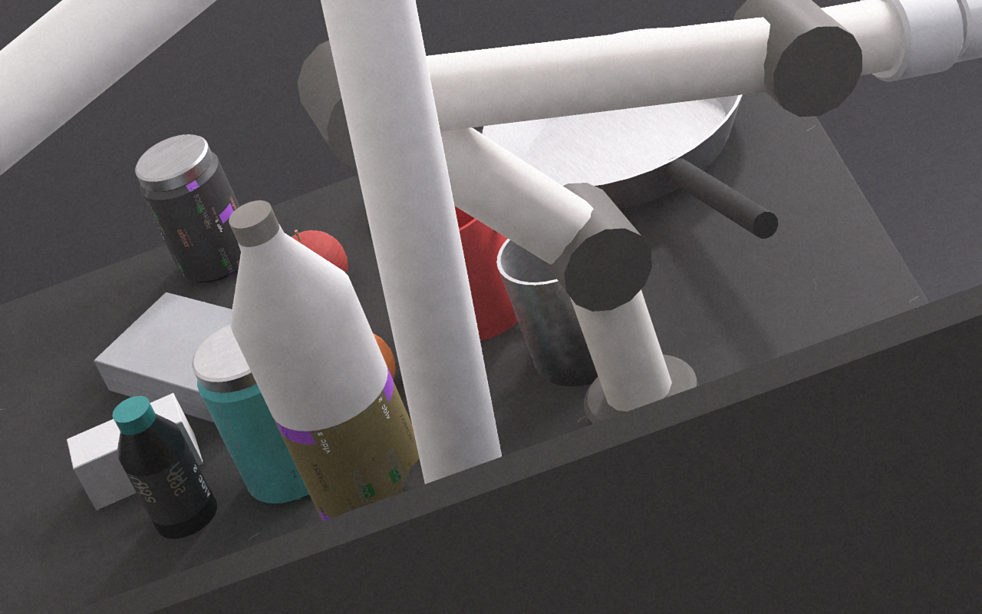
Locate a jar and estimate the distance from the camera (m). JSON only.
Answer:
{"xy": [191, 206], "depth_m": 1.962}

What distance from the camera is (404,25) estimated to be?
1281 millimetres

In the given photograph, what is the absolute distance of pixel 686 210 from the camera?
6.178 feet

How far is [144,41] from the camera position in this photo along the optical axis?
48.71 inches

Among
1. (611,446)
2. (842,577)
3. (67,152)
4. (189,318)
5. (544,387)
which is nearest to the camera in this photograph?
(611,446)

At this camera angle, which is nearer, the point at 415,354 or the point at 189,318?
the point at 415,354

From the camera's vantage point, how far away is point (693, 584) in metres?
1.04

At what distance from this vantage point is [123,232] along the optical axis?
390.6 centimetres

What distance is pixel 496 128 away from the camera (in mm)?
2006

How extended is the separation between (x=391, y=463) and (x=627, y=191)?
419 mm

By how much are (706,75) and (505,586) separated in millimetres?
553

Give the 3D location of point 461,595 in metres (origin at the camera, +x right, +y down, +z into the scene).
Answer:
(-0.014, 0.132, 1.024)

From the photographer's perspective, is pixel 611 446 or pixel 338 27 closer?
pixel 611 446

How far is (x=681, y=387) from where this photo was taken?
164.8 centimetres

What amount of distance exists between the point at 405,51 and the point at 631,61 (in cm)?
23.2

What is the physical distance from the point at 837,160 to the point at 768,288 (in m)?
0.17

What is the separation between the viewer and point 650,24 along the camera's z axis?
392.3 cm

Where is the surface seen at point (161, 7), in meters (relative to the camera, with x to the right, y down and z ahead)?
(-0.181, -0.165, 1.228)
